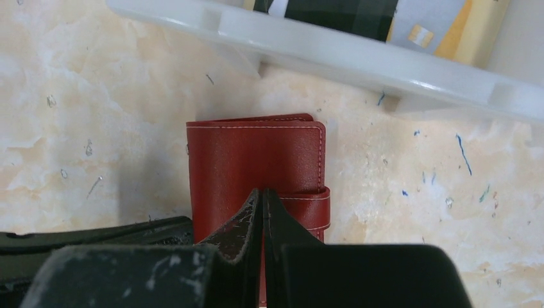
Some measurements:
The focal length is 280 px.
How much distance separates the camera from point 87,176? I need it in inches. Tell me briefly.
Depth: 7.0 inches.
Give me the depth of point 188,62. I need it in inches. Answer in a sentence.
Its depth is about 6.5 inches.
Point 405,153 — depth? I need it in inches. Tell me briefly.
Approximately 6.3 inches.
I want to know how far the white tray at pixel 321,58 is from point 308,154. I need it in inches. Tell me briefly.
Roughly 2.8 inches in a straight line.
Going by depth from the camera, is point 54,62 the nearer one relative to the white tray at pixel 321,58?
nope
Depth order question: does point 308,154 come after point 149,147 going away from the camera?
nope
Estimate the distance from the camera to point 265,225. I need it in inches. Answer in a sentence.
It's about 3.8 inches away.
